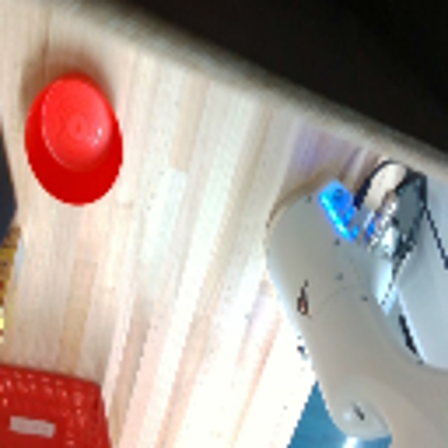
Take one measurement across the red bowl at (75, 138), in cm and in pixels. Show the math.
Physical size ≈ 11.7 cm
Edge pixels: (26, 140), (120, 140)
Size in the image = 120 - 26 = 94 px
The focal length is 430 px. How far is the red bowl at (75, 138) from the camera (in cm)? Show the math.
Depth = focal length × physical size / size in the image = 430 × 11.7 / 94 = 53.5 cm
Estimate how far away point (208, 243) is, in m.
0.68
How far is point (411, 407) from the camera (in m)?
0.46
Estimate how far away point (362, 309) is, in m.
0.54
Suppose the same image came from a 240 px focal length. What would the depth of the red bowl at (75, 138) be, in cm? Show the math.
Depth = focal length × physical size / size in the image = 240 × 11.7 / 94 = 29.9 cm
